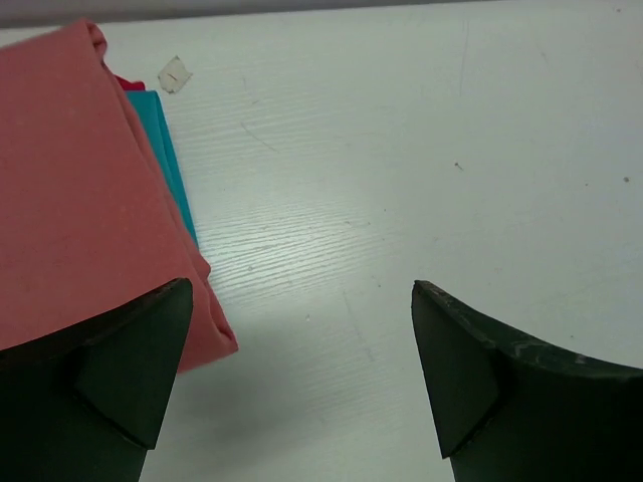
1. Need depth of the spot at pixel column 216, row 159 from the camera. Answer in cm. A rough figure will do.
32cm
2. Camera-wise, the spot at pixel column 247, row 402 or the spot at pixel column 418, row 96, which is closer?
The spot at pixel column 247, row 402
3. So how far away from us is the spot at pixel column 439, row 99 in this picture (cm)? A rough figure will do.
38cm
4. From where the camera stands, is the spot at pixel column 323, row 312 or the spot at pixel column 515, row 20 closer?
The spot at pixel column 323, row 312
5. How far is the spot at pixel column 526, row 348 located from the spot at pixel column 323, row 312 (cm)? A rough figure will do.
25cm
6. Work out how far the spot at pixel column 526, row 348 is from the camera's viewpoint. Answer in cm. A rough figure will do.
8cm
